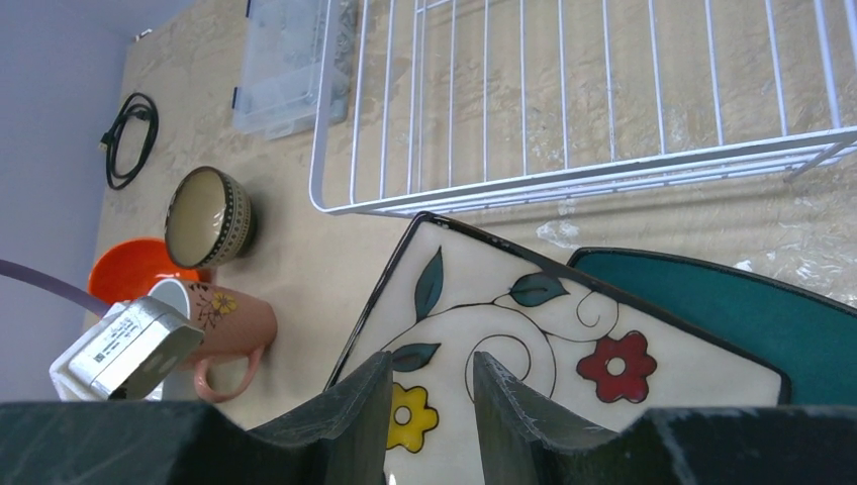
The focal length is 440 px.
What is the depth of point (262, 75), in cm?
48.6
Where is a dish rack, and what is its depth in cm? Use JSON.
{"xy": [531, 101], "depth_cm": 35.0}
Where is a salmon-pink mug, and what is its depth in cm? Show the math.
Pixel: (236, 320)
Endpoints: (202, 283), (247, 387)
Size in the image = √((247 − 202)² + (387 − 283)²) = 113 px
Actual size ≈ 10.5 cm
Depth = focal length × actual size ÷ size in the image = 440 × 10.5 ÷ 113 = 40.9 cm
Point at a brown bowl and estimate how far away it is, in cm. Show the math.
Pixel: (209, 231)
Endpoints: (210, 167), (210, 267)
Size in the image = 267 − 167 = 100 px
Actual size ≈ 10.6 cm
Depth = focal length × actual size ÷ size in the image = 440 × 10.6 ÷ 100 = 46.6 cm
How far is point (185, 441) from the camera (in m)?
0.033
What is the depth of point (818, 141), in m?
0.160
